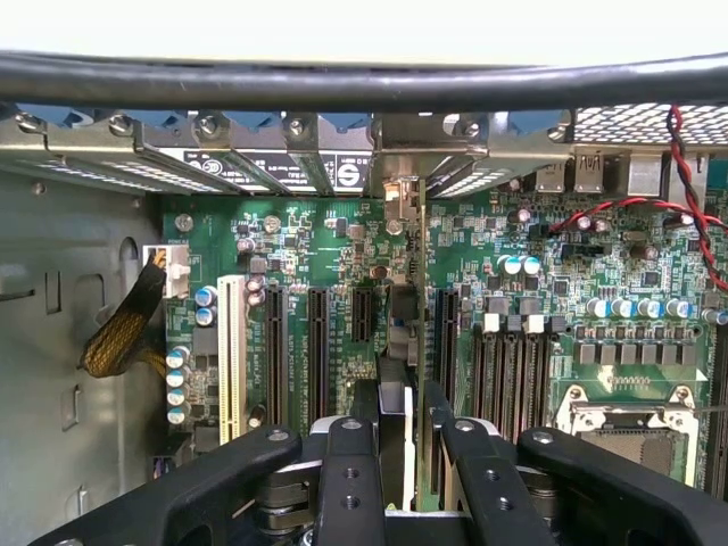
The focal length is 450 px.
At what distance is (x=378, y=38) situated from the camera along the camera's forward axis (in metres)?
0.062

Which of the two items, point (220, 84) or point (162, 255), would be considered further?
point (162, 255)

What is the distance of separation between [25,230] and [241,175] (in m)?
0.067

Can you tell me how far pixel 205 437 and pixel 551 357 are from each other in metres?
0.174

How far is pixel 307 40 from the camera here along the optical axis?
61mm

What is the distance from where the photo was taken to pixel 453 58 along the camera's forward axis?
6.2cm

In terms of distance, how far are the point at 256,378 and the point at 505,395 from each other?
123 millimetres

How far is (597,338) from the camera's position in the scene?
0.728ft

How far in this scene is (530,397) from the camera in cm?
22.2

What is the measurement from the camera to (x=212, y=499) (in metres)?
0.084

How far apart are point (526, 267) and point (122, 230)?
183 millimetres

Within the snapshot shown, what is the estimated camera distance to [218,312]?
0.205 m

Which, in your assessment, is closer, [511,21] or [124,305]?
[511,21]

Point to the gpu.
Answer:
(398, 341)

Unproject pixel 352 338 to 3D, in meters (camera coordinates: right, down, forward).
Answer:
(-0.005, 0.029, 0.216)

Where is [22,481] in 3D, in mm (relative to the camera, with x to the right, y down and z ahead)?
(-105, 63, 136)

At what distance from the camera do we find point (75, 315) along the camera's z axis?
161mm

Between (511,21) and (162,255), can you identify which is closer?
(511,21)
